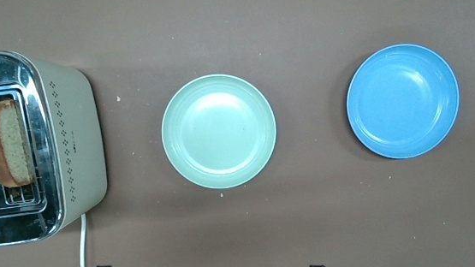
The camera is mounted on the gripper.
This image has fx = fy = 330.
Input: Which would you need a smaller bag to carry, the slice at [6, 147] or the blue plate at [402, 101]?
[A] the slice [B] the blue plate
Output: A
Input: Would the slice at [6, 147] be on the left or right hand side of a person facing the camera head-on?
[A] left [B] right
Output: B
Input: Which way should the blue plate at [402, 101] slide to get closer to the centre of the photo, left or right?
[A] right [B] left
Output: B
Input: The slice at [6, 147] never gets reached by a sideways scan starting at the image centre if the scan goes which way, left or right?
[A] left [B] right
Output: B
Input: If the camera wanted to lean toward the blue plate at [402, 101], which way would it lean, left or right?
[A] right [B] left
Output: A
